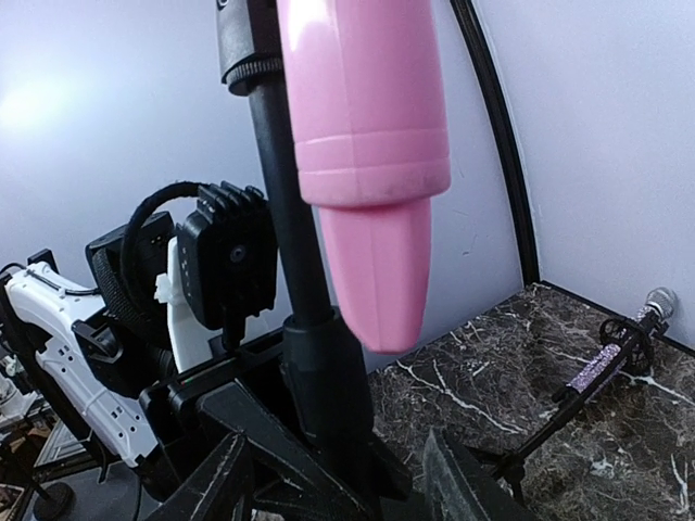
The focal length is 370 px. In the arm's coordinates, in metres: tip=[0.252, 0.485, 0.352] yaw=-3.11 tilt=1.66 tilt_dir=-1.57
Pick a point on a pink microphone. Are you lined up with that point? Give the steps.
Pink microphone: at (363, 70)
Where the gripper would land if it went straight down: (371, 511)
Offset right in the picture ≈ 0.032 m (measured parallel to the ground, though from here the point appears left of the landing spot)
Offset up in the picture ≈ -0.003 m
Picture right, in the arm's axes = (cos(yaw), sin(yaw)) = (cos(-3.11), sin(-3.11)) = (-1.000, -0.032)
Picture up, in the arm's axes = (-sin(yaw), cos(yaw)) = (0.032, -1.000)
Move = offset right × picture right + offset up × picture up = 0.032 × (-1.000, -0.032) + (-0.003) × (0.032, -1.000) = (-0.032, 0.002) m
Goal = tip + move = (0.252, 0.485) + (-0.032, 0.002) = (0.220, 0.487) m
Length of the move = √((-0.032)² + 0.002²) = 0.032 m
Lined up (within 0.02 m)? 0.032 ≥ 0.02, so no
